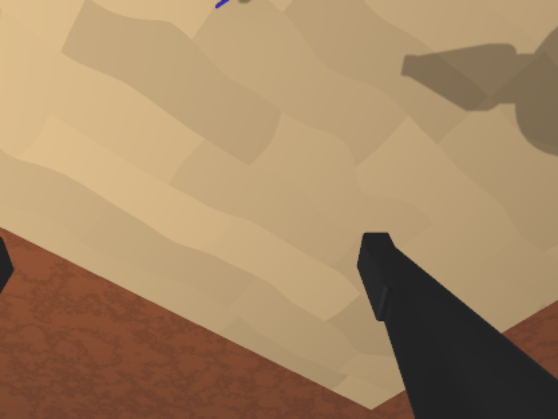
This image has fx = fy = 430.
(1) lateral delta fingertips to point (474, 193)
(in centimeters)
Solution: 20.2 centimetres right.
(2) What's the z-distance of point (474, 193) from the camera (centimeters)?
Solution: 33.9 centimetres.
